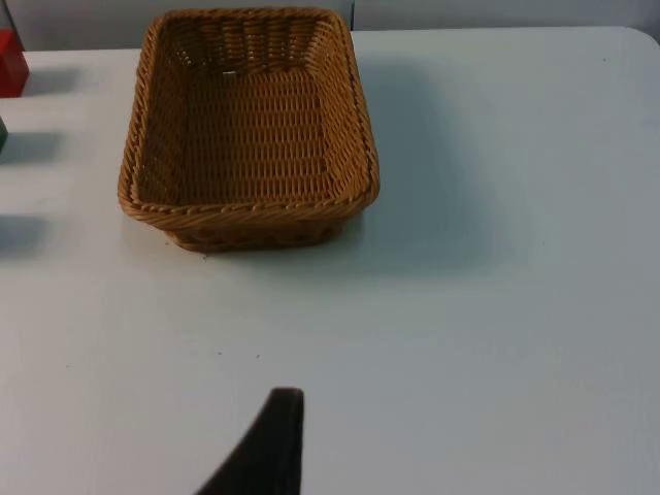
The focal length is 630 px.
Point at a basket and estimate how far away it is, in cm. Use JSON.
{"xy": [251, 152], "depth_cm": 59.2}
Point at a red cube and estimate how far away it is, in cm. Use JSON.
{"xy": [17, 76], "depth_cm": 64.9}
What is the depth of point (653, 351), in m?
0.459
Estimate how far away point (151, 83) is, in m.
0.554
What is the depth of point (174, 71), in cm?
62.7
